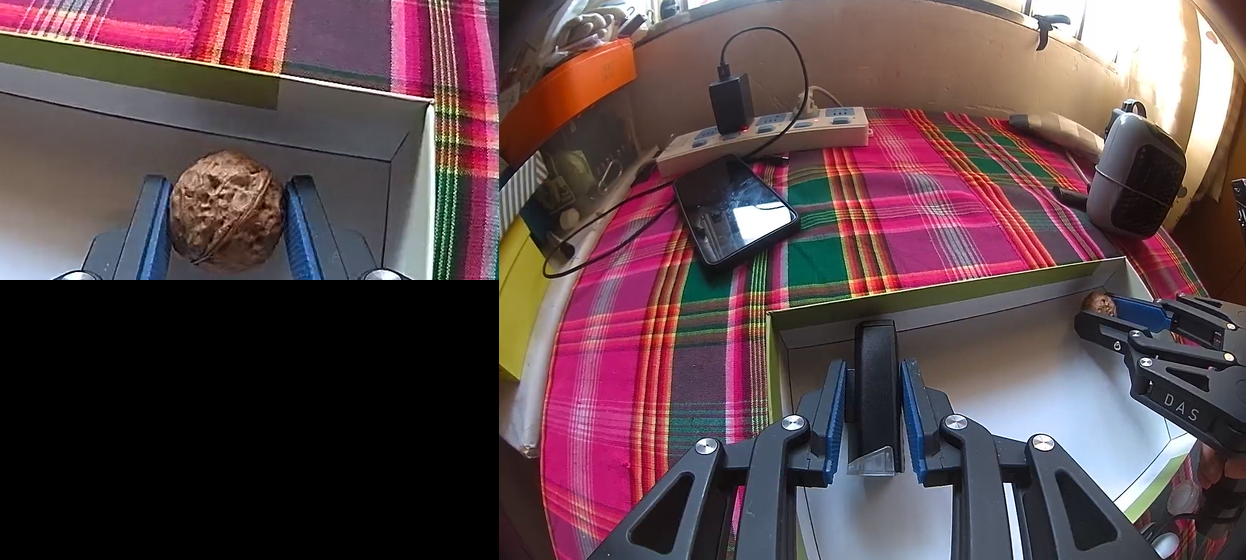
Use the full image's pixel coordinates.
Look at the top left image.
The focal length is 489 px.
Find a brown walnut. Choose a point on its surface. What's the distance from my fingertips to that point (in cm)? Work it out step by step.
Where the fingertips would meet: at (227, 202), depth ≈ 12.9 cm
Brown walnut: at (225, 211), depth ≈ 10.7 cm
Ahead = object depth - fingertip depth = 10.7 - 12.9 = -2.2 cm
Right of the fingertips ≈ -0.1 cm
Down from the fingertips ≈ -0.4 cm
Distance = √(ahead² + right² + down²) = √((-2.2)² + (-0.1)² + (-0.4)²) = 2.2 cm
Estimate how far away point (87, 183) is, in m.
0.136
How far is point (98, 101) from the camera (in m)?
0.142
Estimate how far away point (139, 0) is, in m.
0.177
